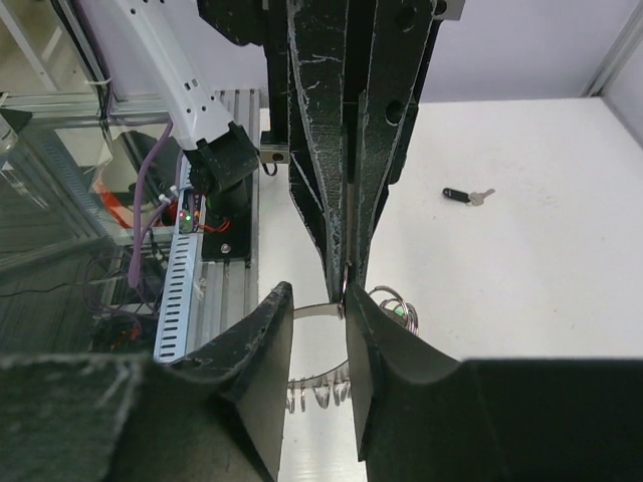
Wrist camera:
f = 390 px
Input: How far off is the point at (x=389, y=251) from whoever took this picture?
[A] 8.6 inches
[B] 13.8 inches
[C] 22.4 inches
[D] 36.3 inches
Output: C
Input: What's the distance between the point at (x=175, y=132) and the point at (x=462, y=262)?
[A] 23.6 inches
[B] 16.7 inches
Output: B
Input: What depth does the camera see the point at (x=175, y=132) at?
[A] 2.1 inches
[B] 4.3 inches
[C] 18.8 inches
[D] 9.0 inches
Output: C
